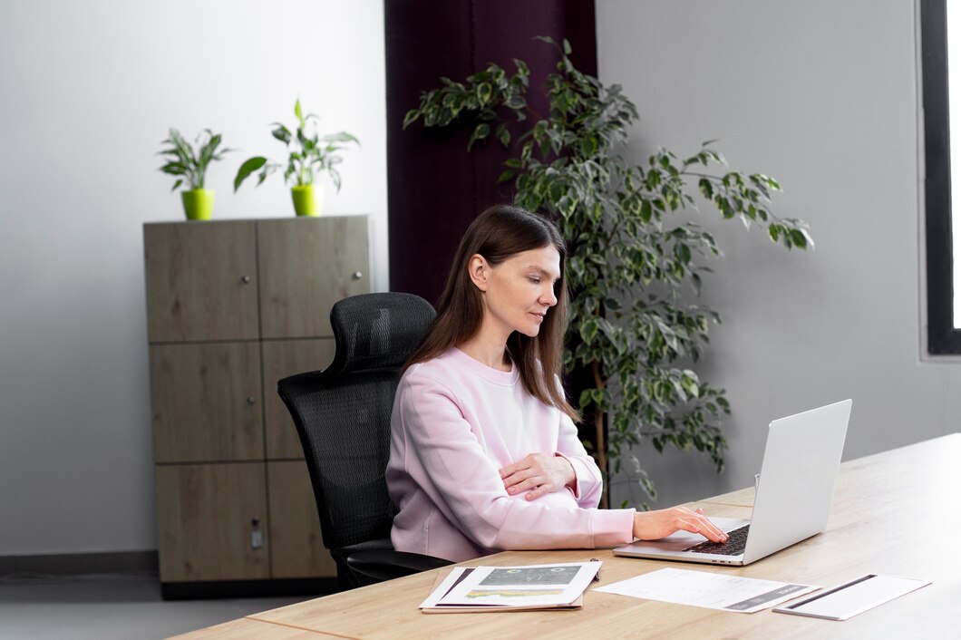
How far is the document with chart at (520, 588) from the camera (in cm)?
297.2
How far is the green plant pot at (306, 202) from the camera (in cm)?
652.1
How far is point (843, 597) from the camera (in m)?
2.803
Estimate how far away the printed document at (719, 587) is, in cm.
291.0
